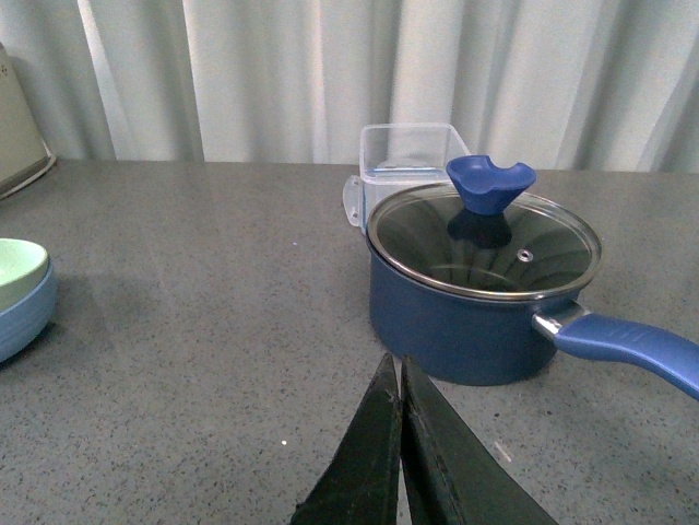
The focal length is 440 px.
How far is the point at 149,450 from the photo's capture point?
27.2 cm

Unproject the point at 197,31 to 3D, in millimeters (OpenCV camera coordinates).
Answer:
(-209, -323, 589)

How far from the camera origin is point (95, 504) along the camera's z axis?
243mm

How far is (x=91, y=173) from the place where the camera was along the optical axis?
67.2 centimetres

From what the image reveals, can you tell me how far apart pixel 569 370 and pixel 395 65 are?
1.591 ft

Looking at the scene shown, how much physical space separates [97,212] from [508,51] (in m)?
0.599

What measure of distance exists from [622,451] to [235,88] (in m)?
0.633

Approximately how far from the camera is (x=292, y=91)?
0.664 m

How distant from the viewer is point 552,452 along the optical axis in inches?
10.70

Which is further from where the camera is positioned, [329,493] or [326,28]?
[326,28]

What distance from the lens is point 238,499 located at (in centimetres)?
24.5

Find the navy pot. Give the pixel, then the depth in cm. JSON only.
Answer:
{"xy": [481, 302], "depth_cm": 26.3}

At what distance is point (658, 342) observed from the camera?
21.8 centimetres

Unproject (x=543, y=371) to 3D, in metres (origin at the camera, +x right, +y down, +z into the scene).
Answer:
(0.147, 0.079, 0.328)

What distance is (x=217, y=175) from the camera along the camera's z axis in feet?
2.181

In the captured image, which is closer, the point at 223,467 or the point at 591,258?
the point at 223,467

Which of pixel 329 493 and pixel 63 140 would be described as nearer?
pixel 329 493

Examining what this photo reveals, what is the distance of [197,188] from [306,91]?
0.718 ft
